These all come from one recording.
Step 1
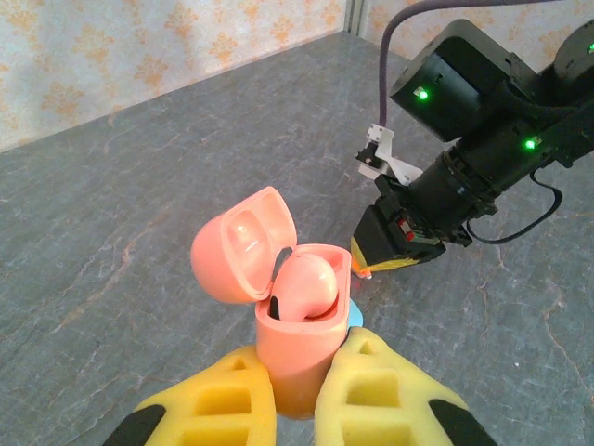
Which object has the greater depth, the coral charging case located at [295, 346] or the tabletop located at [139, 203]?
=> The tabletop.
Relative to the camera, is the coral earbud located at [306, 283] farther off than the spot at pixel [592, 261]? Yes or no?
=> No.
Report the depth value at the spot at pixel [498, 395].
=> Approximately 12.6 inches.
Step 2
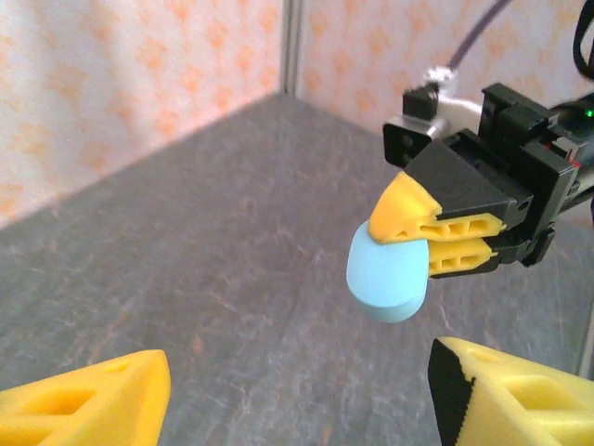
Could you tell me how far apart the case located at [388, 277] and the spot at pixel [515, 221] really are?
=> Approximately 2.9 inches.
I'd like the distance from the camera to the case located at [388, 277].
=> Approximately 7.1 inches.
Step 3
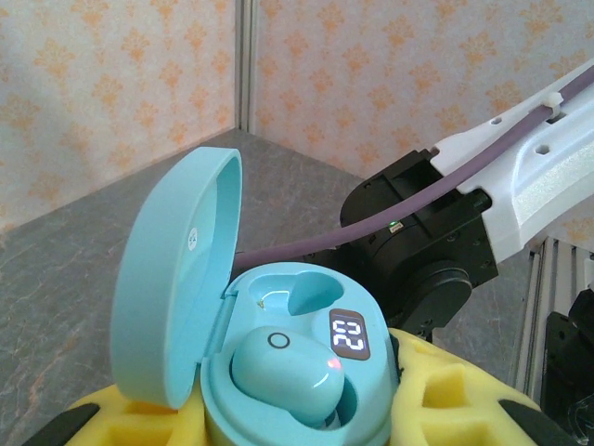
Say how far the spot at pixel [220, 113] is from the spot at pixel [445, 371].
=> Approximately 35.0 inches.
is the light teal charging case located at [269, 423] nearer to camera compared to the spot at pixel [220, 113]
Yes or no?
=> Yes.
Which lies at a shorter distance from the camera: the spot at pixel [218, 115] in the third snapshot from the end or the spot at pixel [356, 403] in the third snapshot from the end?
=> The spot at pixel [356, 403] in the third snapshot from the end.
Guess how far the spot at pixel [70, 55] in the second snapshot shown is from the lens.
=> Approximately 19.5 inches.
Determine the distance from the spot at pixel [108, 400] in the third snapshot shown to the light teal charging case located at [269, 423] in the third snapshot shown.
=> Approximately 1.2 inches.
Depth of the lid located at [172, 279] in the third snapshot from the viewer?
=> Approximately 1.9 inches.
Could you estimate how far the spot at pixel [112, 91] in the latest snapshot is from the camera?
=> Approximately 24.7 inches.
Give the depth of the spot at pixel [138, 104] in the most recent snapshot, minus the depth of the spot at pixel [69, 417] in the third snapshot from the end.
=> 15.2 inches.
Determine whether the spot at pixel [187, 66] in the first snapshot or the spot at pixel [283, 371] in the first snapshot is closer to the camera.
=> The spot at pixel [283, 371] in the first snapshot.
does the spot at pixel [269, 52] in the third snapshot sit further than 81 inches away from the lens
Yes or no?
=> No.
